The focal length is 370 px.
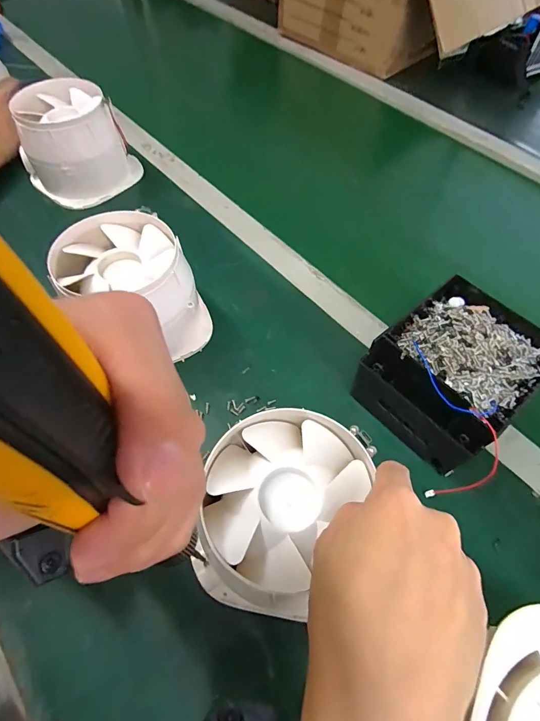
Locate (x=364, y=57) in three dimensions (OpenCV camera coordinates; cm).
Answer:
(18.1, -57.8, 75.7)

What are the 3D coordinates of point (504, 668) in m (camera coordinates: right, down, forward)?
(0.119, 0.157, 0.181)

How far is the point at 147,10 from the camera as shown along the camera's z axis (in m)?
1.060

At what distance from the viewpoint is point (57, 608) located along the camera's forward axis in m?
0.270

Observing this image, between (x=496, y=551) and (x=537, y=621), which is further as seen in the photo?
(x=496, y=551)

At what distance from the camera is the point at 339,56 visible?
76.0cm

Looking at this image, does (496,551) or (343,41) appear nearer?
(496,551)

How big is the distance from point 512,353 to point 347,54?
72.3 cm

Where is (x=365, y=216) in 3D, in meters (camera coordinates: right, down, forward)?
(0.236, -0.347, 0.949)

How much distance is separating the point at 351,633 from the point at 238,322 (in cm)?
33.7

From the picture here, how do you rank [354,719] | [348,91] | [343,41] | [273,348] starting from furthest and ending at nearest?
[348,91] > [343,41] > [273,348] > [354,719]

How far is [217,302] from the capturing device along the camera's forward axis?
1.485ft

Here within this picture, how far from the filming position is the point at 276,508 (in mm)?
246

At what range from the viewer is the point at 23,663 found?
25.0 cm

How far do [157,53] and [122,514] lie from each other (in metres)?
1.468

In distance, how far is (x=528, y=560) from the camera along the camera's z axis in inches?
11.36

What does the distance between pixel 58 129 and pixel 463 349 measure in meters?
0.531

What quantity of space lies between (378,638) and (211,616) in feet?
0.627

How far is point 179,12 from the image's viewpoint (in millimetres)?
1035

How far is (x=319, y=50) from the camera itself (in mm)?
812

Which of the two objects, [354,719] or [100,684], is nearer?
[354,719]

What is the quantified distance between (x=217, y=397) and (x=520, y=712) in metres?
0.294

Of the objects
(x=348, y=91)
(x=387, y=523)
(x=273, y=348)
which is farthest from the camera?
(x=348, y=91)
